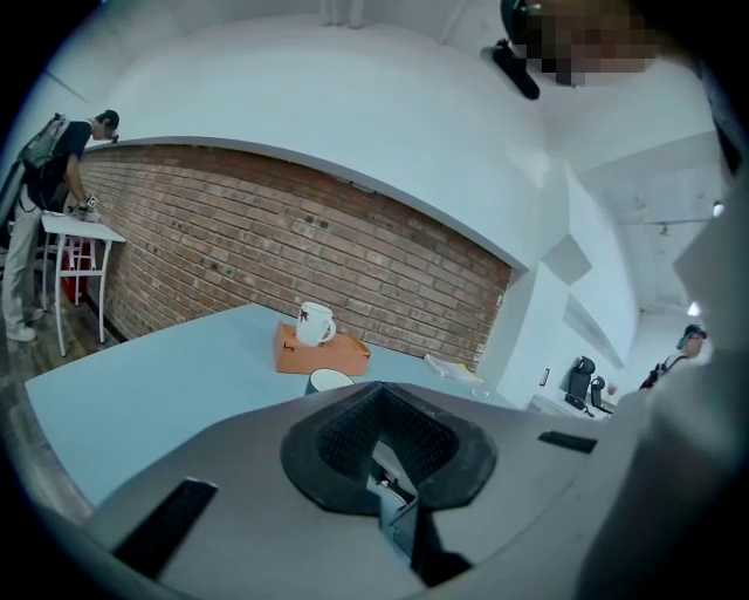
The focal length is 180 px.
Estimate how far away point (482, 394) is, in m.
0.605
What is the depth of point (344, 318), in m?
0.776
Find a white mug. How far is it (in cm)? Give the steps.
Location: (316, 328)
Endpoints: (297, 324), (334, 324)
Size in the image = 334 - 297 = 37 px
Real size ≈ 8.4 cm
Depth = focal length · real size / size in the image = 180 · 8.4 / 37 = 40.9 cm
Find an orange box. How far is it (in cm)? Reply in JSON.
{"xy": [344, 355], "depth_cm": 42.8}
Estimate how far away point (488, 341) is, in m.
0.906
